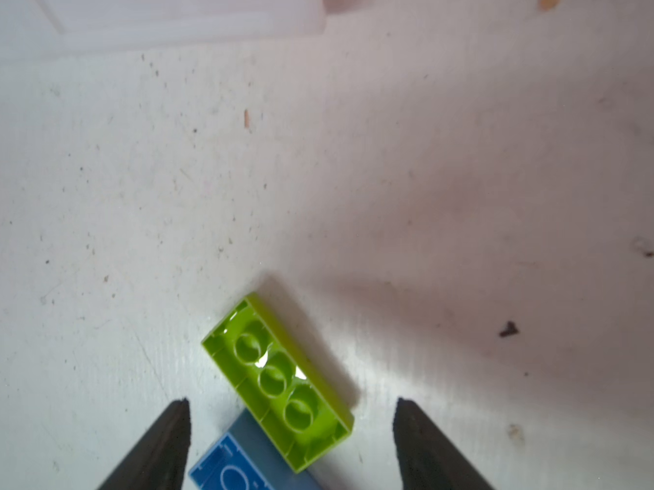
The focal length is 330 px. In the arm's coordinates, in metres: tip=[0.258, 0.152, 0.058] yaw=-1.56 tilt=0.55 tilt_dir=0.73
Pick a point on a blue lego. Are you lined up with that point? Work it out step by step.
Blue lego: pixel (242, 474)
Where the gripper would land: (326, 351)
Error right in the image ≈ -0.028 m
Error up in the image ≈ -0.044 m
Image right, in the arm's axes = (cos(yaw), sin(yaw)) = (cos(-1.56), sin(-1.56)) = (0.011, -1.000)
Image up, in the arm's axes = (-sin(yaw), cos(yaw)) = (1.000, 0.011)
Move = error right × image right + error up × image up = -0.028 × (0.011, -1.000) + (-0.044) × (1.000, 0.011) = (-0.044, 0.028) m
Goal = tip + move = (0.258, 0.152) + (-0.044, 0.028) = (0.214, 0.180) m
Distance to move = √((-0.044)² + 0.028²) = 0.052 m
Lined up (within 0.02 m)? 0.052 ≥ 0.02, so no
